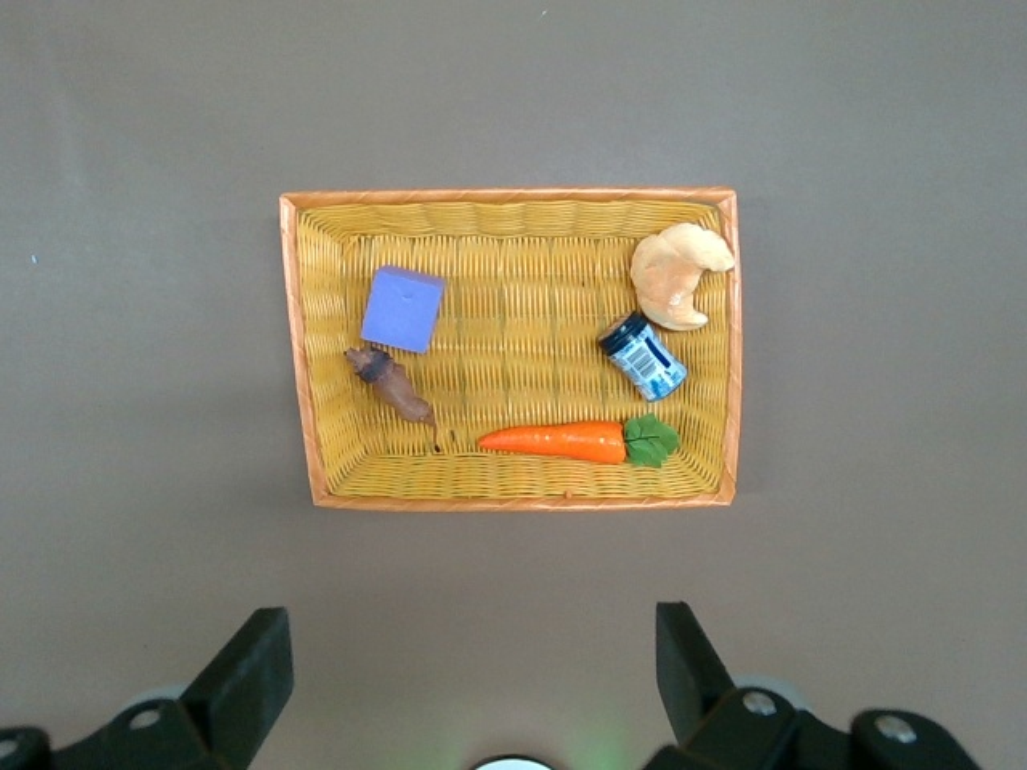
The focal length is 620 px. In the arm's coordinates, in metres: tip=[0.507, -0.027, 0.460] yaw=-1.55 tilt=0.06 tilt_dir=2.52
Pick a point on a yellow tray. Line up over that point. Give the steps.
Yellow tray: at (514, 201)
Where the gripper would land: (518, 372)
Offset right in the picture ≈ 0.001 m
Offset up in the picture ≈ 0.155 m
Picture right, in the arm's axes = (cos(yaw), sin(yaw)) = (cos(-1.55), sin(-1.55)) = (0.021, -1.000)
Picture up, in the arm's axes = (-sin(yaw), cos(yaw)) = (1.000, 0.021)
Move = offset right × picture right + offset up × picture up = 0.001 × (0.021, -1.000) + 0.155 × (1.000, 0.021) = (0.155, 0.002) m
Goal = tip + move = (0.507, -0.027) + (0.155, 0.002) = (0.662, -0.025) m
Length of the move = √(0.155² + 0.002²) = 0.155 m
Lined up to begin with (within 0.02 m)? 0.155 ≥ 0.02, so no
